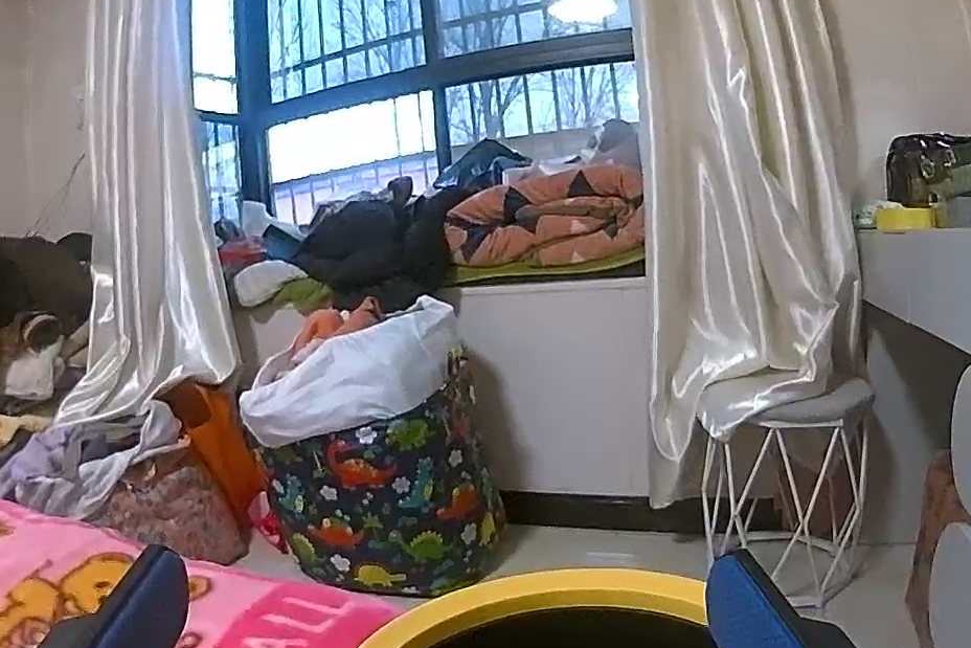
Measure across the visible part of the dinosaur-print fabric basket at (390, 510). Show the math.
Real size ~ 49.4 cm
Opposite edges: (292, 551), (482, 459)
Apparent size = sqrt((482 - 292)**2 + (551 - 459)**2) = 211 px
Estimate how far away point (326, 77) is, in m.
2.522
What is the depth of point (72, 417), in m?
1.612
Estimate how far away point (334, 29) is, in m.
2.465
